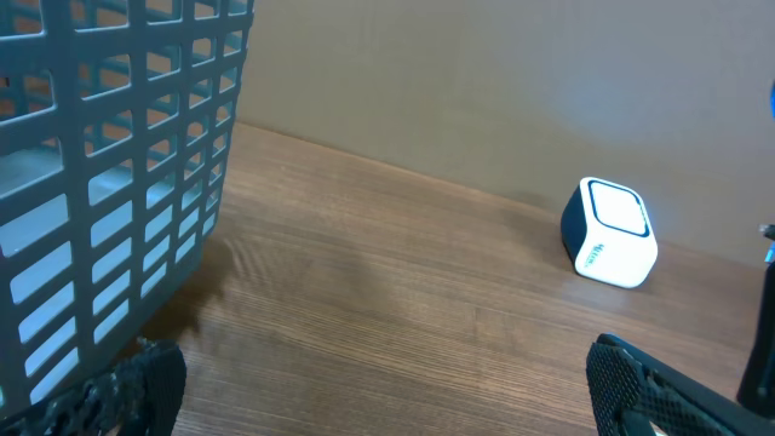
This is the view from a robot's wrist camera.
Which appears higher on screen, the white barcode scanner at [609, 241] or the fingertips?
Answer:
the white barcode scanner at [609, 241]
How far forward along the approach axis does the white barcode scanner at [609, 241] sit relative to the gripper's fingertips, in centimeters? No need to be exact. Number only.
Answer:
33
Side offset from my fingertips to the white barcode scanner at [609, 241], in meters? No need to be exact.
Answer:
right by 0.26
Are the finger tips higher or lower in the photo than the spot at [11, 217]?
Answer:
lower
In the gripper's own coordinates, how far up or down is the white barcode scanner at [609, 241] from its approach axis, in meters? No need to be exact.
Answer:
down by 0.15
